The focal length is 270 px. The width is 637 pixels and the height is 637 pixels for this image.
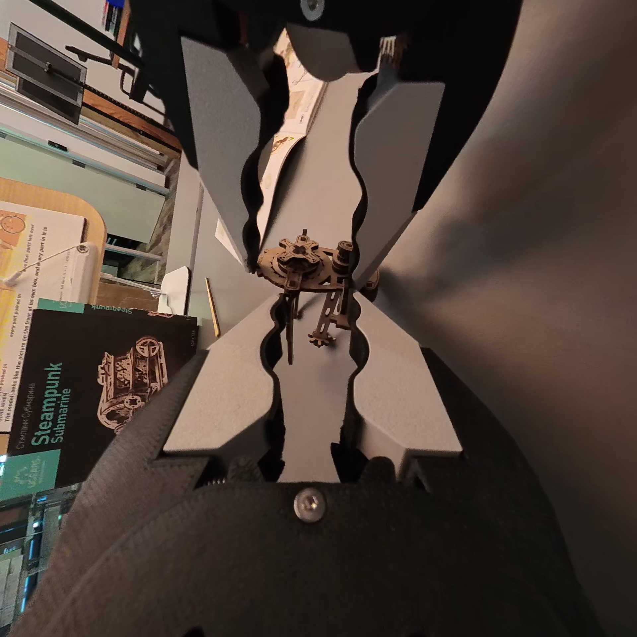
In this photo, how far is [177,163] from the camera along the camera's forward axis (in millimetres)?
3524

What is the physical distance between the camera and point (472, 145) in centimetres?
14.6

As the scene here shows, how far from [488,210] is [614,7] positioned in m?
0.087

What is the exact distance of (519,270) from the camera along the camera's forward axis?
0.408 ft

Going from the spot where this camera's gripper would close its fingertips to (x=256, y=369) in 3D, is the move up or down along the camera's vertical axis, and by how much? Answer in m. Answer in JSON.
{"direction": "down", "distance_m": 0.031}

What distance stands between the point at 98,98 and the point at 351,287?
2710 mm

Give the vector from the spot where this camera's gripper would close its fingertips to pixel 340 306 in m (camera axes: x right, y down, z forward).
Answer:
(0.013, 0.007, 0.000)

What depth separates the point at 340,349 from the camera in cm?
19.6

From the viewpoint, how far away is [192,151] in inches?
3.96

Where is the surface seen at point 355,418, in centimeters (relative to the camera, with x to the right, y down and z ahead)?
(1.0, 2.7, 7.1)

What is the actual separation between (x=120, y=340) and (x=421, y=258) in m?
0.354

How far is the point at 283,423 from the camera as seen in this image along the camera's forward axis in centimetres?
22.2

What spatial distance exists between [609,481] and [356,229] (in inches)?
5.27

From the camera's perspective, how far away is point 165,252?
3.486m

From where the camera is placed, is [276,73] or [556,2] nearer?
[276,73]

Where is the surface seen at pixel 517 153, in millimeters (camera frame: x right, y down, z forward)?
(97, -81, 131)

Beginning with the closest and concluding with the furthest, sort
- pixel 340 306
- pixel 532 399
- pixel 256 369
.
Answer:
1. pixel 256 369
2. pixel 532 399
3. pixel 340 306

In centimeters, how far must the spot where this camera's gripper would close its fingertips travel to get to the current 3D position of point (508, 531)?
12.2

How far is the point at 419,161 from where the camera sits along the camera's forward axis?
0.091m

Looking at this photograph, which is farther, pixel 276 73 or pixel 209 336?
pixel 209 336

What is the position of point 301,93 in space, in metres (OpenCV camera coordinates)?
(-0.017, -0.226, 0.269)

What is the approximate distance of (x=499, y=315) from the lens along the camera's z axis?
128 millimetres

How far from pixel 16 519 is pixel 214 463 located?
191.91 inches

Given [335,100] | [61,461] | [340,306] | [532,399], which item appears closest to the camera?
[532,399]

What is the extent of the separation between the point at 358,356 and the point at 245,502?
0.214 ft

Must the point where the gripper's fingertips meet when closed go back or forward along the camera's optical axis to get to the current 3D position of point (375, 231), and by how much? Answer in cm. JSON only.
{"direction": "back", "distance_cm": 3.8}

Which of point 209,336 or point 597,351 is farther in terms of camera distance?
point 209,336
